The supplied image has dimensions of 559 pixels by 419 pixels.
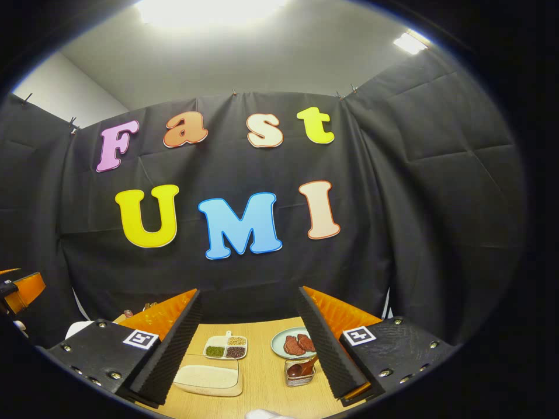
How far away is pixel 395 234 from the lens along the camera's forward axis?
775 mm

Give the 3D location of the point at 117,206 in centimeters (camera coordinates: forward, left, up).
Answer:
(65.5, 76.3, 1.9)

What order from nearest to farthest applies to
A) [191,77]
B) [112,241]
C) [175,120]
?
[112,241], [175,120], [191,77]

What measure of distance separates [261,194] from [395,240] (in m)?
0.691

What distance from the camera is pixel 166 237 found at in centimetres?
70.1

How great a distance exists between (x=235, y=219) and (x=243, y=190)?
14.9 centimetres

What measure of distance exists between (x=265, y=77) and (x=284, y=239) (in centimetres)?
221.5

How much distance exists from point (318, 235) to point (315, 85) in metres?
2.321

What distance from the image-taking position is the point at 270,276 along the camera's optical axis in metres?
0.795

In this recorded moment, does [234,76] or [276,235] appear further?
[234,76]

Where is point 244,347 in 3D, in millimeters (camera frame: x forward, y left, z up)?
(485, 95, -550)

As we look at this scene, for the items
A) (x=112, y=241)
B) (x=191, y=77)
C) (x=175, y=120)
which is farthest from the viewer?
(x=191, y=77)

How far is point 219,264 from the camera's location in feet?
2.480

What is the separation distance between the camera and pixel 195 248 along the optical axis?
0.738 meters

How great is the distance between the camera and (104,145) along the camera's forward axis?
62.9 cm

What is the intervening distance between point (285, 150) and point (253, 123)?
239 millimetres

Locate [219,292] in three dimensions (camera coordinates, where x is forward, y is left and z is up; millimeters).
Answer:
(735, 253, -424)

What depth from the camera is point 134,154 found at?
2.334ft

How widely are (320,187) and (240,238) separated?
46.6 cm

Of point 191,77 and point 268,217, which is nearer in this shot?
point 268,217

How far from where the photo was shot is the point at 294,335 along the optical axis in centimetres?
54.4

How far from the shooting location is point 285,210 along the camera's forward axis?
0.857 meters
